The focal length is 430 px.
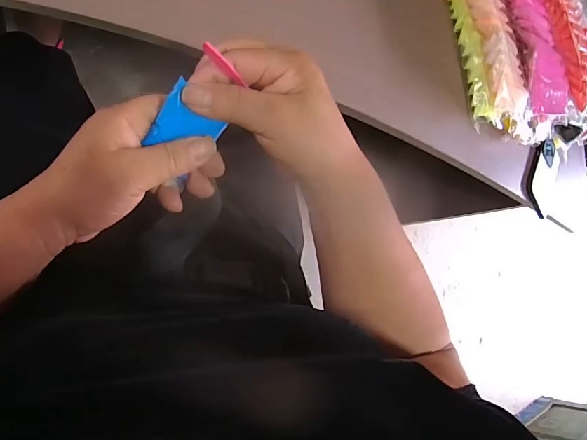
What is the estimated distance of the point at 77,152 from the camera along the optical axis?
0.23m

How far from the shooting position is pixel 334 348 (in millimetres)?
251

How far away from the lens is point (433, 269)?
4.809ft

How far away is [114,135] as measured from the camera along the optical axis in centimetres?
23.7

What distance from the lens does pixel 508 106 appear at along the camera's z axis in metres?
0.56

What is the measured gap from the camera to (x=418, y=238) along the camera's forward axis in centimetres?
142.7

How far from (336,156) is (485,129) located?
0.47m

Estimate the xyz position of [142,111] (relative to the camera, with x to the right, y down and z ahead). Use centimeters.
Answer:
(-9.3, -6.9, 25.3)

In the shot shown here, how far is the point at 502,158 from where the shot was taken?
645mm

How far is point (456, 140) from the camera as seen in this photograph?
1.918 ft

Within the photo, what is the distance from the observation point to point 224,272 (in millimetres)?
303

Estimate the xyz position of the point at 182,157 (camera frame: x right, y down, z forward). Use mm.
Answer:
(-68, -39, 260)

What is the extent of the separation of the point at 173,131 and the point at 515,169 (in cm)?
62.3

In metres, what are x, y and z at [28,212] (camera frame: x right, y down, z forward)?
(-0.150, -0.004, 0.213)
